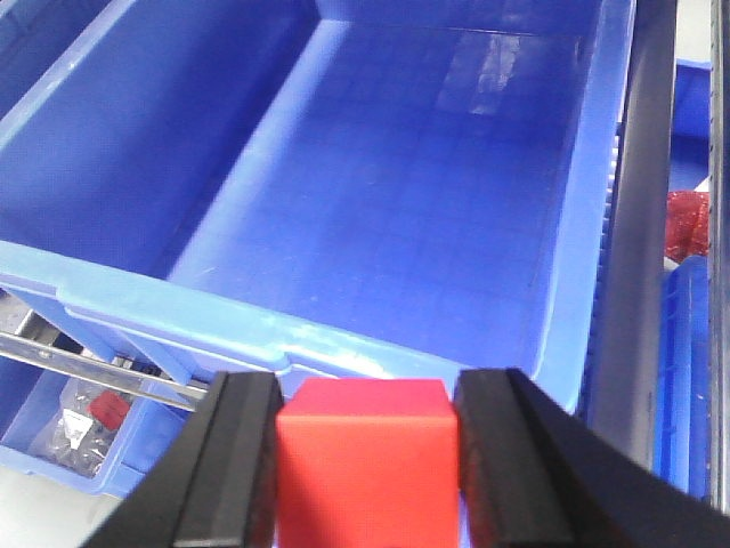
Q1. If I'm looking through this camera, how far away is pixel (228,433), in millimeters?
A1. 90 millimeters

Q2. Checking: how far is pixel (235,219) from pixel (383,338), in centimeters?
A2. 18 centimeters

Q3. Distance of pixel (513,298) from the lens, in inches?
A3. 17 inches

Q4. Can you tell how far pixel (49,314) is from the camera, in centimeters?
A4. 34 centimeters

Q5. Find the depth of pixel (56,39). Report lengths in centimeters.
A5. 47 centimeters

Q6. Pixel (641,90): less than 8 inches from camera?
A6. no

